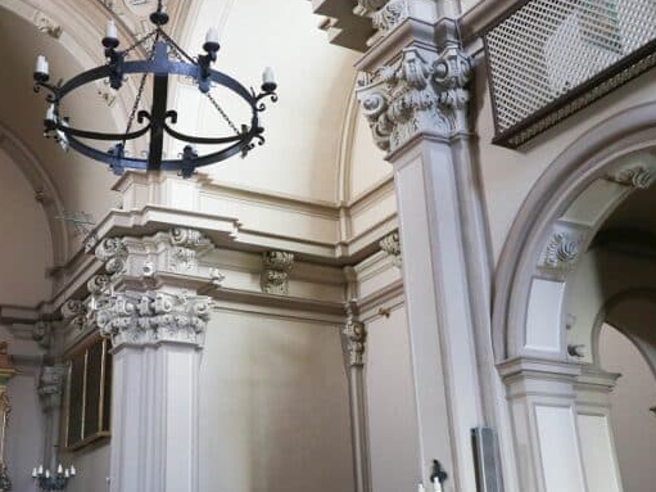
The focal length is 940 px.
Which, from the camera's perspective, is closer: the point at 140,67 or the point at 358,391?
the point at 140,67

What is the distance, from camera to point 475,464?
5.82m

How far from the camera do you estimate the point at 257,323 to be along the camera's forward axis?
11180 millimetres

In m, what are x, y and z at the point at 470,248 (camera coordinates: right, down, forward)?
(0.94, 0.01, 6.34)

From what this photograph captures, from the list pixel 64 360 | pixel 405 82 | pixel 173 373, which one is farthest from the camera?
pixel 64 360

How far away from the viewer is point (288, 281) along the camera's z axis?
11.5 m

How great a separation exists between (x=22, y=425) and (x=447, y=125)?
9.30 m

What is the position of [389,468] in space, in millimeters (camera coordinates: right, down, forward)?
(682, 2497, 10707)

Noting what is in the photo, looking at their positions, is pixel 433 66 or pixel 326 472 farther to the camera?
pixel 326 472

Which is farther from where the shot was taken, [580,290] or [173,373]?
[173,373]

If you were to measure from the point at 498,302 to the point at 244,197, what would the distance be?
575 cm

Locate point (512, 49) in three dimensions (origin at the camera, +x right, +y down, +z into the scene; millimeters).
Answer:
(1204, -1288, 6199)

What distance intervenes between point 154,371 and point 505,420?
5080 mm

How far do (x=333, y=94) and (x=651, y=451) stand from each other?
228 inches

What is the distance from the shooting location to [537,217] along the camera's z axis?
5.98 meters

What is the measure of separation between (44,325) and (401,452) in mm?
6109

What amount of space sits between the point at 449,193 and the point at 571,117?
0.99 m

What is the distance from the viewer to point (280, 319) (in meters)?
11.4

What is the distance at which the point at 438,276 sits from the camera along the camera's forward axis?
246 inches

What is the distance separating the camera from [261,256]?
11.3 m

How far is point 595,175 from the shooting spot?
5636 mm

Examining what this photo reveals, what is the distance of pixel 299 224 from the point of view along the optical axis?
1168 centimetres

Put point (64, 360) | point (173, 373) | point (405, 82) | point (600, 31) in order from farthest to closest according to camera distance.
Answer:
point (64, 360)
point (173, 373)
point (405, 82)
point (600, 31)
